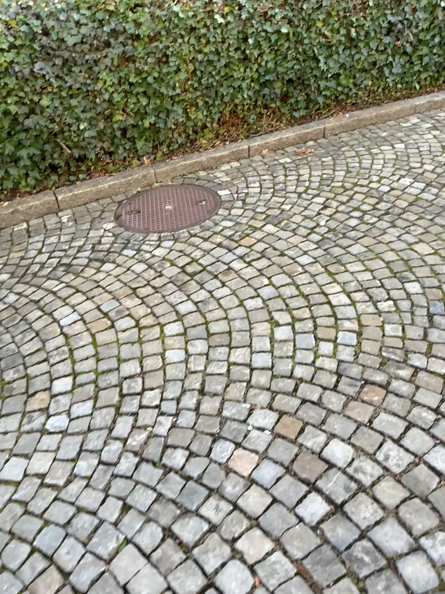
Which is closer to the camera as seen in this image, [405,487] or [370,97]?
[405,487]

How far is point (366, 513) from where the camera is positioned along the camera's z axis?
1550 millimetres

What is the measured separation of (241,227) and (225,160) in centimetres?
110

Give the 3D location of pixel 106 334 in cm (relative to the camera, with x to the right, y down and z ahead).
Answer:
(-56, 21, 239)

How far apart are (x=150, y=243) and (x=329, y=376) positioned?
4.98 ft

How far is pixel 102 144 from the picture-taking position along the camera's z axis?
3.77m

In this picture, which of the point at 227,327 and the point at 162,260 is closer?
the point at 227,327

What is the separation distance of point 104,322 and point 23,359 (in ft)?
1.36

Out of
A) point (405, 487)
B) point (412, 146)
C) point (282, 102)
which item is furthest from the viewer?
point (282, 102)

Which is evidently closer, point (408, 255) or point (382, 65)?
point (408, 255)

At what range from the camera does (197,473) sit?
1718mm

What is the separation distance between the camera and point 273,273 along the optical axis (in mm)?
2693

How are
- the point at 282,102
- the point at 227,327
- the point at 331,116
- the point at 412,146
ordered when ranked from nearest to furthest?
the point at 227,327, the point at 412,146, the point at 282,102, the point at 331,116

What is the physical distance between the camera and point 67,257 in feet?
10.0

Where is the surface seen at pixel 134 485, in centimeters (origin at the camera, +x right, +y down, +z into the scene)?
(-30, 68, 171)

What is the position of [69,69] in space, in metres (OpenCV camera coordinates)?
(-1.06, -1.54, 3.42)

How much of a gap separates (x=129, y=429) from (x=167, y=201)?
2.03 m

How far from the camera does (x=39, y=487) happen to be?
1.76 metres

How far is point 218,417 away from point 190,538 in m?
0.48

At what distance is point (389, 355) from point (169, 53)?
2.80 m

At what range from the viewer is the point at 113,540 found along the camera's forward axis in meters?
1.56

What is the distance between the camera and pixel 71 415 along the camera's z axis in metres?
2.01

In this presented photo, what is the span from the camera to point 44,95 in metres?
3.40
